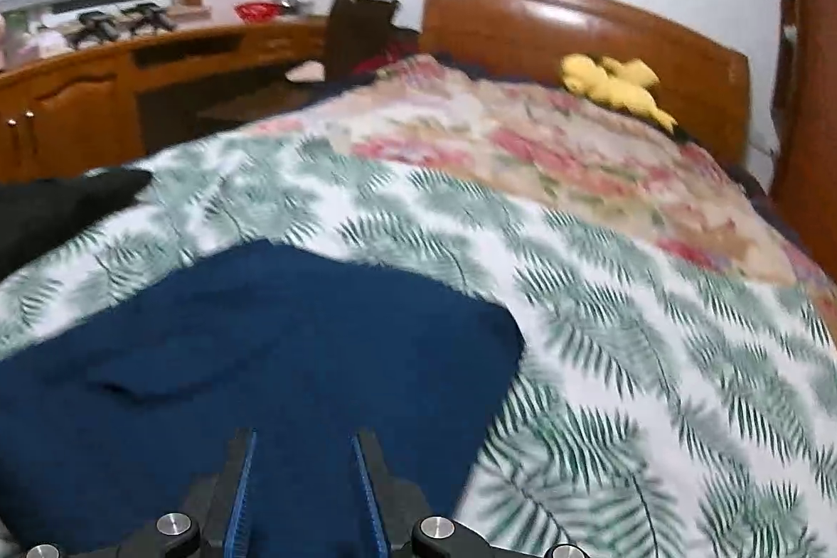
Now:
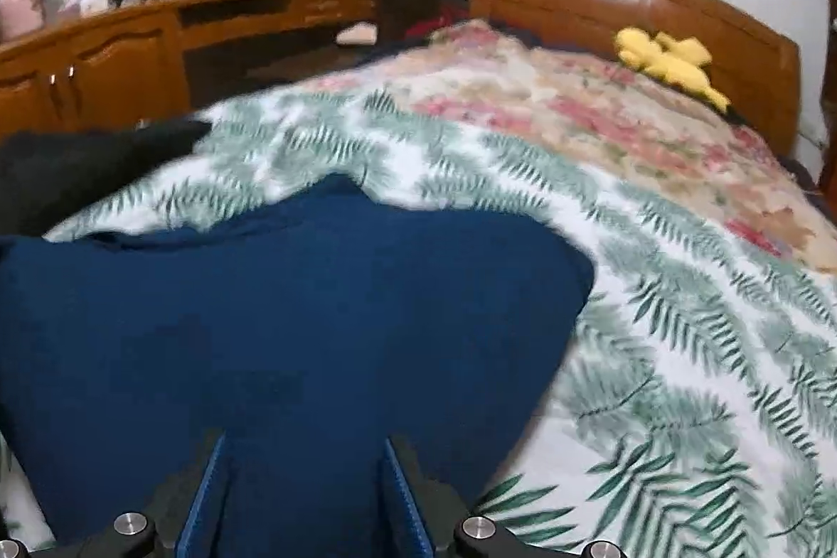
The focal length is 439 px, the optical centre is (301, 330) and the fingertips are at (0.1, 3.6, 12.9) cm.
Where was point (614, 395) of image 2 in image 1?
[514, 421]
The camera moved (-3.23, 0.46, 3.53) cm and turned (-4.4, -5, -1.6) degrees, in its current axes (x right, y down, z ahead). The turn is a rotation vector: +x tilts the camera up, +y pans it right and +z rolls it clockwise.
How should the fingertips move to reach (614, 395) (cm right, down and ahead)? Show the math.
Same point in image 1: (514, 421)
Lens distortion: too large to triangulate
Depth by eye ≈ 22.4 cm
Right of the camera ≈ 19.8 cm
Down from the camera ≈ 4.1 cm
From the fingertips = (right, down, depth) - fingertips = (19.8, 4.1, 22.4) - (0.1, 3.6, 12.9) = (19.7, 0.5, 9.5) cm
Between the fingers? no
